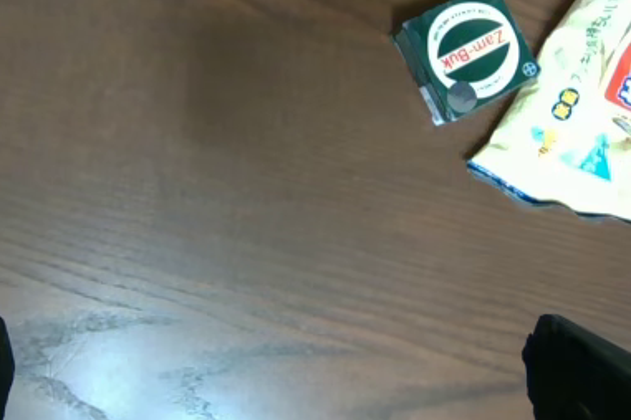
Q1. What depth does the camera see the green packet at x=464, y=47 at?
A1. approximately 31cm

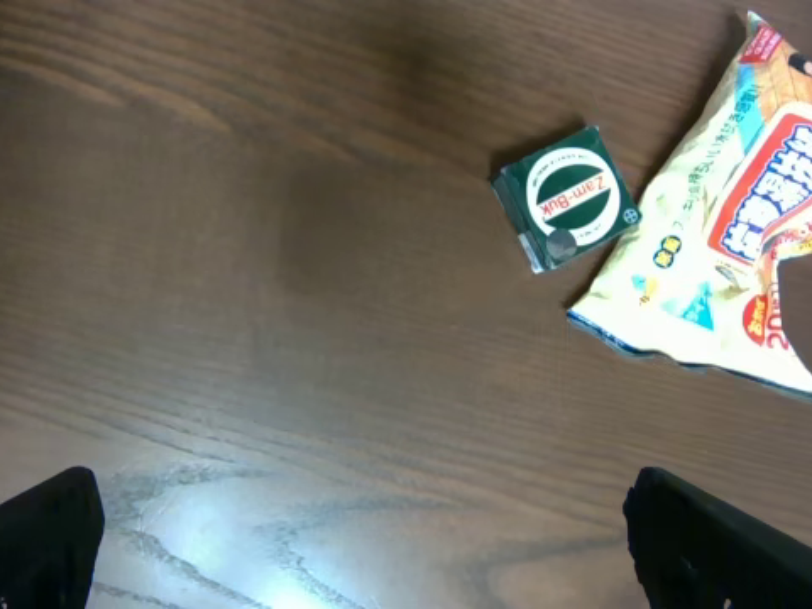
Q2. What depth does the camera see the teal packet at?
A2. approximately 30cm

